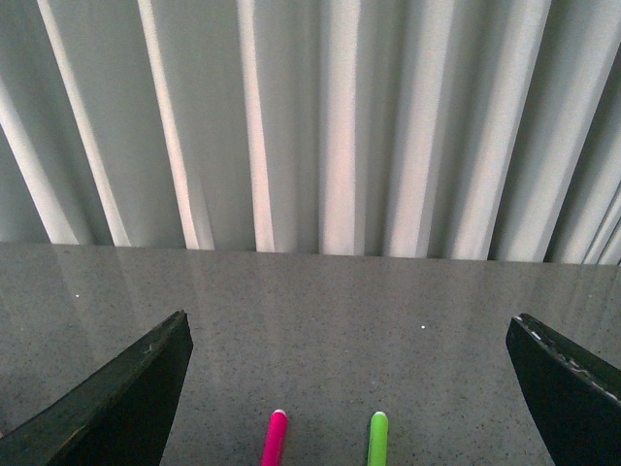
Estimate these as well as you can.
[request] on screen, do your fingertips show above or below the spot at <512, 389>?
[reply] Above
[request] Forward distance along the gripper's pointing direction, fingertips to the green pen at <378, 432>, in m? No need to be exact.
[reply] 0.14 meters
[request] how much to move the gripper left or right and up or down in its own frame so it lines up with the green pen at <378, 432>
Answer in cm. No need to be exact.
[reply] Right 5 centimeters / down 26 centimeters
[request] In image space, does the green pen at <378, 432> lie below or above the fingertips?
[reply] Below
